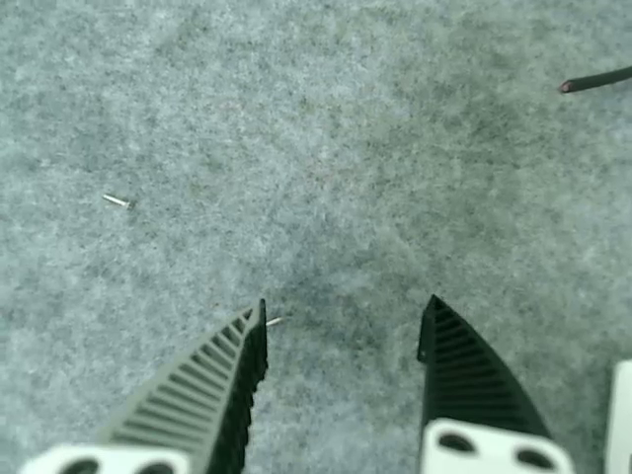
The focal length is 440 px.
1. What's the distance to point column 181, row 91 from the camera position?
4.8 inches.
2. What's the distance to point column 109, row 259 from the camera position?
4.9 inches.
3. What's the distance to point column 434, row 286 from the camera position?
5.1 inches.
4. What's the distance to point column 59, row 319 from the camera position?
4.9 inches.
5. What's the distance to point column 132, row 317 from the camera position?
4.9 inches.
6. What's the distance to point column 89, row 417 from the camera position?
4.9 inches.
